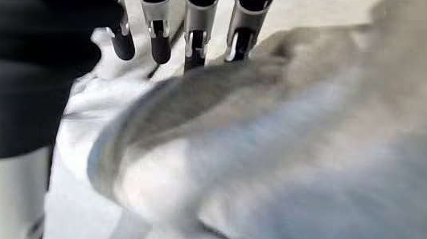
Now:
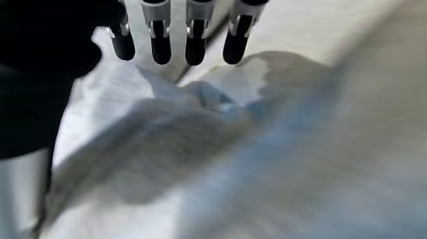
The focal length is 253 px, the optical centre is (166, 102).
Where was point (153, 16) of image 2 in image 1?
on the gripper
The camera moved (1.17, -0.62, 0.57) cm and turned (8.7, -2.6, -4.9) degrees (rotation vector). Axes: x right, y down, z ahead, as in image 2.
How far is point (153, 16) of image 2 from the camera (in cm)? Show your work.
Match in image 1: it moves with the camera, so can't triangulate
Depth ≈ 13.5 cm
